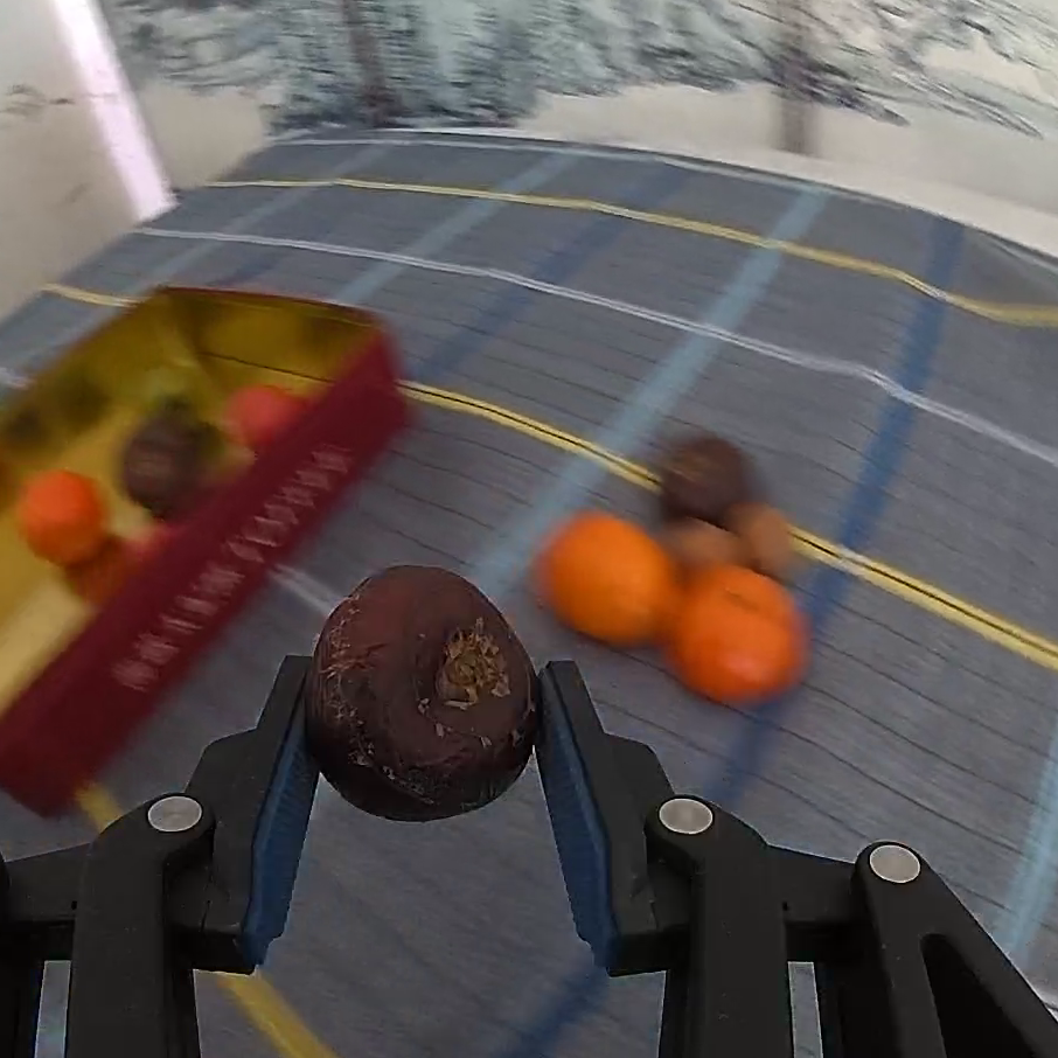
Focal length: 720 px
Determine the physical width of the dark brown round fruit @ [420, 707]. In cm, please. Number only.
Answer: 3.6
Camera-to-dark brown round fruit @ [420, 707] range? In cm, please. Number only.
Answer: 10.1
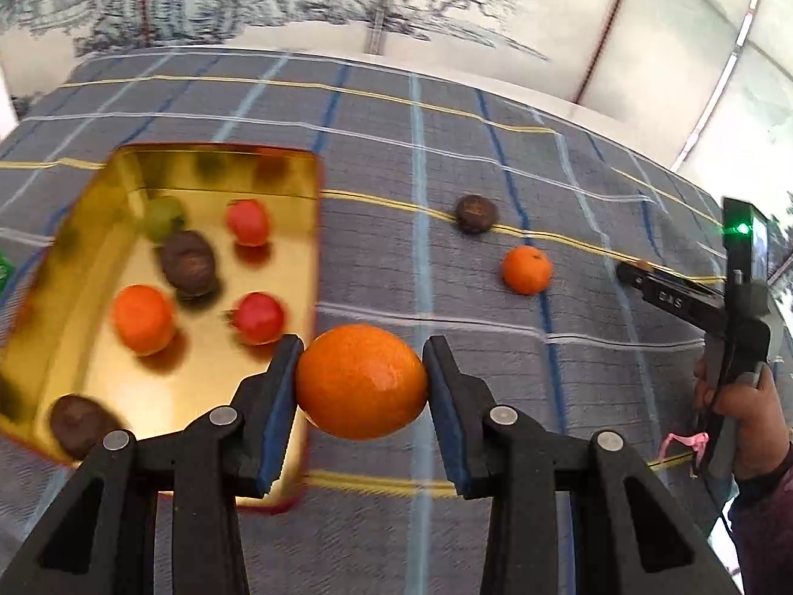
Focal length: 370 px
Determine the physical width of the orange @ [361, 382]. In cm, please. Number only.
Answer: 3.6
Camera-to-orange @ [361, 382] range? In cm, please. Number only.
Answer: 8.9
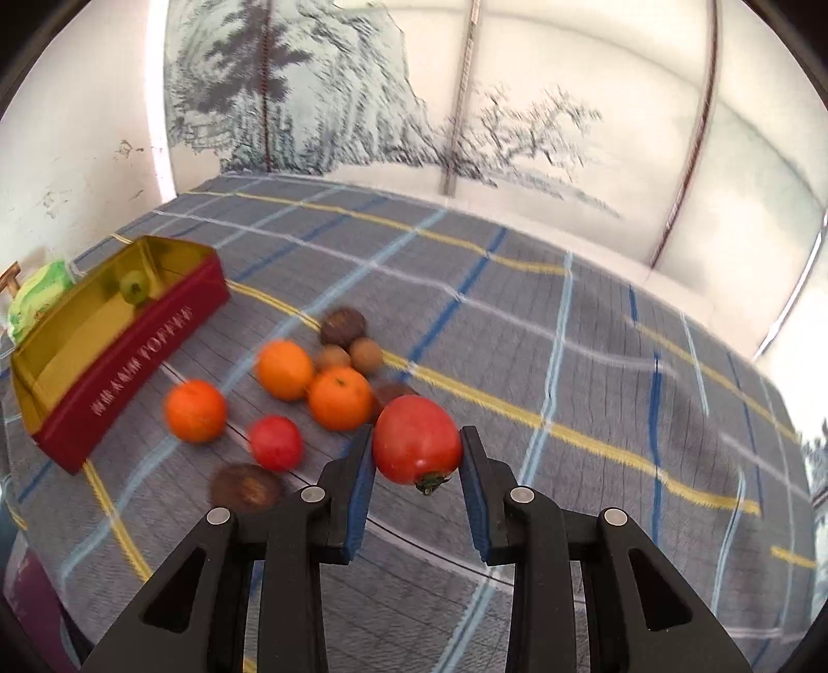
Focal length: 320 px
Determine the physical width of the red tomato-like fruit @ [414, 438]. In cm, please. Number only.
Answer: 3.2
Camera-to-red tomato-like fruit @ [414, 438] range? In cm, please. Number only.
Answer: 10.3
